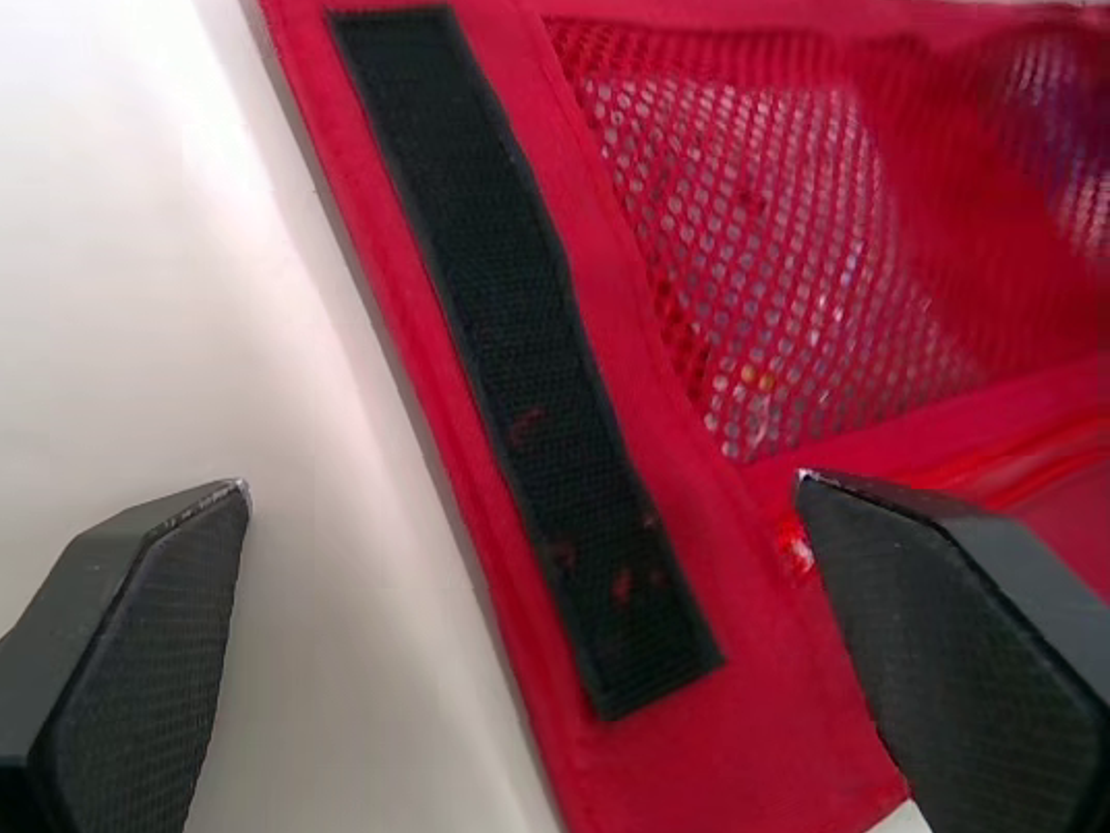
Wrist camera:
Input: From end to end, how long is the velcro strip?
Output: 11.0 cm
